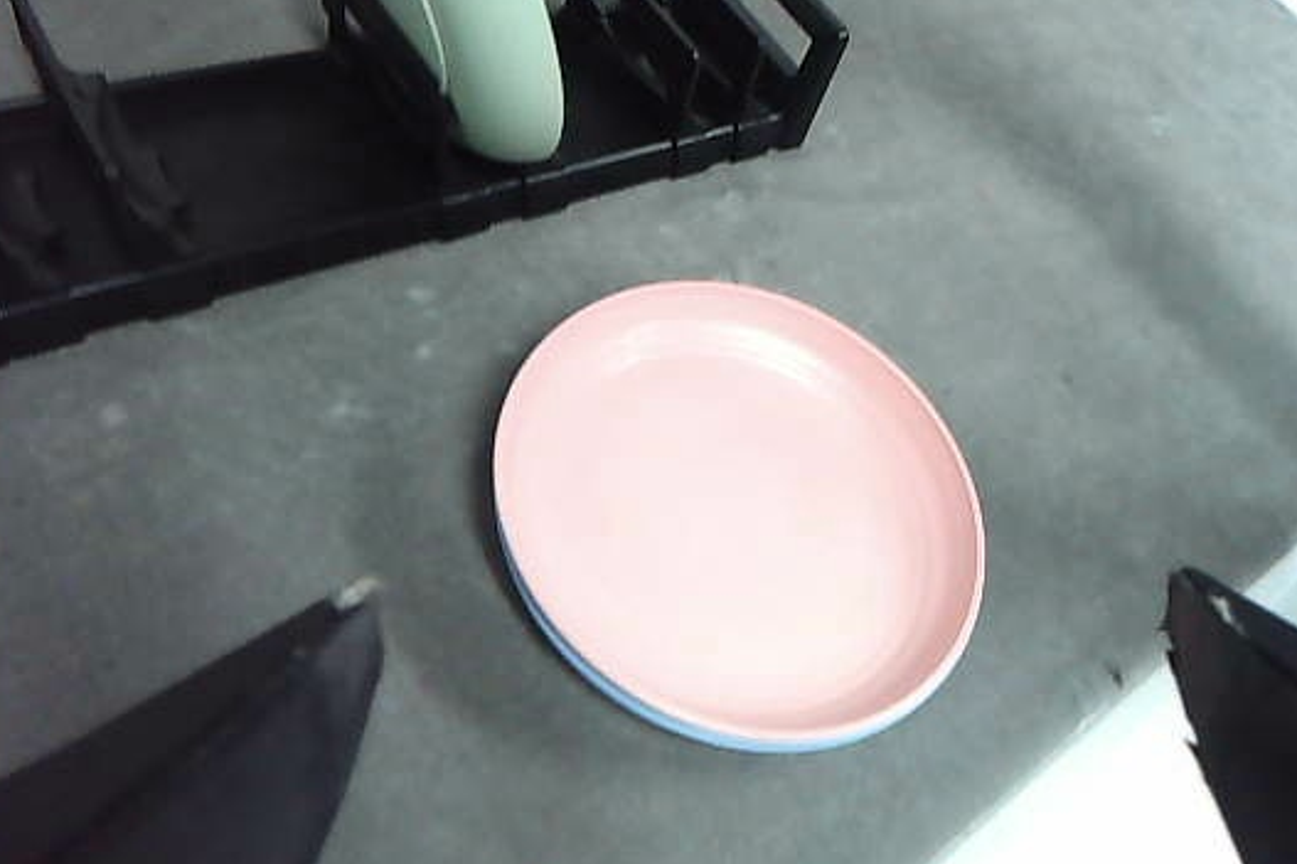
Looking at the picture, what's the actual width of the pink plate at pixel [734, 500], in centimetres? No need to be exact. 20 cm
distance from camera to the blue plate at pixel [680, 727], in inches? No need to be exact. 15 in
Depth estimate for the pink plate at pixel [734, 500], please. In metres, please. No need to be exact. 0.46 m
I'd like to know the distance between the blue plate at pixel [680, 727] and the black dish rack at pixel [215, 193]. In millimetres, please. 300 mm
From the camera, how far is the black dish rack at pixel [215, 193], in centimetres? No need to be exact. 48 cm
